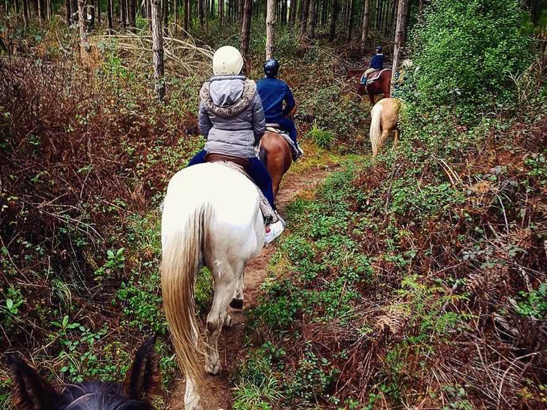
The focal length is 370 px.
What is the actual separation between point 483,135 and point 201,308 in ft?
15.3

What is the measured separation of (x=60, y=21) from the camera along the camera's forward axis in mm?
13953

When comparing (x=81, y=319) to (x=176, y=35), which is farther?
(x=176, y=35)

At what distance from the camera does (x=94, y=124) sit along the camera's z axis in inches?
228

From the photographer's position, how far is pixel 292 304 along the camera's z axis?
408cm

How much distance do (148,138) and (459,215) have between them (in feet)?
18.1

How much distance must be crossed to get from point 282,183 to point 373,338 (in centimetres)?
549

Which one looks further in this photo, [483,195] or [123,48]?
[123,48]

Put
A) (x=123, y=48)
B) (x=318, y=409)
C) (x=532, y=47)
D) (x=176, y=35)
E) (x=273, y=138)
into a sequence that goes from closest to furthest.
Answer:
(x=318, y=409) < (x=273, y=138) < (x=532, y=47) < (x=123, y=48) < (x=176, y=35)

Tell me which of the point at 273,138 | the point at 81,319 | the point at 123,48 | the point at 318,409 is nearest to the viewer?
the point at 318,409

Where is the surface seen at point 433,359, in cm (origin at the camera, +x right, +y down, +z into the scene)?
(124, 120, 288)

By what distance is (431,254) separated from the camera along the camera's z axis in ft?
13.5

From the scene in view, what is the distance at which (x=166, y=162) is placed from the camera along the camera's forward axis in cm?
650

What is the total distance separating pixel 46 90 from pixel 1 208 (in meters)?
2.16

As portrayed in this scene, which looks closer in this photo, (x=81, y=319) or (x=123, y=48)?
(x=81, y=319)

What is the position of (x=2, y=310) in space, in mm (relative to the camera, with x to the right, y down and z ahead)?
(-2368, 926, 3229)

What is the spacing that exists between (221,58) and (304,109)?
8.47 m

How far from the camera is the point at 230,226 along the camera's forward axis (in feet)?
10.4

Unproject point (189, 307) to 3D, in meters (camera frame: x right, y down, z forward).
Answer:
(-0.68, 0.83, 2.99)

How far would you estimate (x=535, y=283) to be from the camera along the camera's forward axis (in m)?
3.14

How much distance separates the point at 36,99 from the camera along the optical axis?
4.69 meters

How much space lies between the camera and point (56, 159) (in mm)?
4867

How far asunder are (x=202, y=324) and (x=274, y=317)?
0.83 meters
